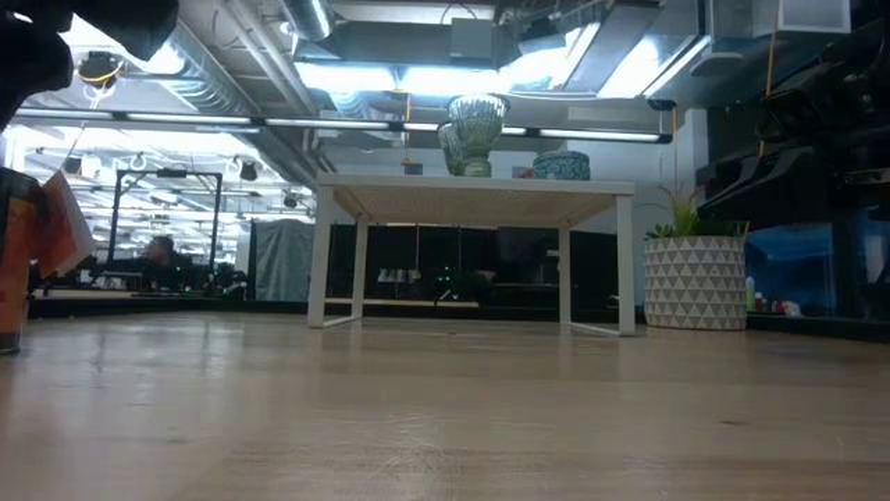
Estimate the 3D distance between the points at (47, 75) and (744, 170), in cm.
52.8
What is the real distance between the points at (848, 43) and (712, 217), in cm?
18.4
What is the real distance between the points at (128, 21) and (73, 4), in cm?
4.0
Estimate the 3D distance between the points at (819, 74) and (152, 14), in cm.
45.8
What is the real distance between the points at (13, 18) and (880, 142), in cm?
55.6
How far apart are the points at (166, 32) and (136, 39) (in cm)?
1.8
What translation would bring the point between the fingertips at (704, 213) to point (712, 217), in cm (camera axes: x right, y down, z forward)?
0.1, 0.4, -1.0
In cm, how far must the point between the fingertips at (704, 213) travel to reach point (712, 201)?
1.6
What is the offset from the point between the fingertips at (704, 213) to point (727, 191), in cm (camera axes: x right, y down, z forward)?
2.4, -1.9, 0.7
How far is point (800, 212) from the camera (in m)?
0.34
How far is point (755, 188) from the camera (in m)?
0.35
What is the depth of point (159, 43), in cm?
29.4
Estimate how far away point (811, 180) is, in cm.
33.6
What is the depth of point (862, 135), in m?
0.29
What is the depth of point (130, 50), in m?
0.30
